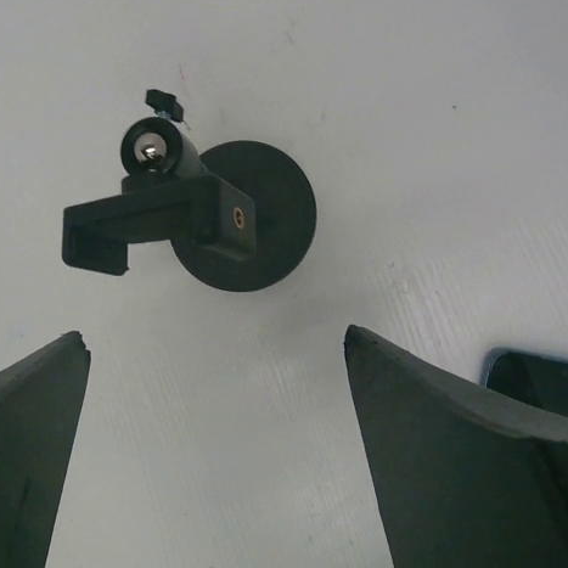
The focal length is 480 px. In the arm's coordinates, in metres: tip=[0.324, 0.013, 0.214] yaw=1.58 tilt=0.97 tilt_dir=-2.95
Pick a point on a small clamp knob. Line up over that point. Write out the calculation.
Small clamp knob: pixel (163, 102)
Spot straight below the gripper: (293, 323)
Gap right in the picture: about -0.035 m
Gap up in the picture: about 0.098 m
Picture right, in the arm's axes = (cos(yaw), sin(yaw)) = (cos(1.58), sin(1.58)) = (-0.009, 1.000)
Picture up, in the arm's axes = (-sin(yaw), cos(yaw)) = (-1.000, -0.009)
Move = gap right * picture right + gap up * picture up = -0.035 * (-0.009, 1.000) + 0.098 * (-1.000, -0.009) = (-0.098, -0.036) m
New position = tip + move = (0.324, 0.013) + (-0.098, -0.036) = (0.226, -0.023) m
Length of the move = sqrt((-0.098)^2 + (-0.036)^2) = 0.104 m
Lined up to begin with (within 0.02 m)? 0.104 >= 0.02, so no
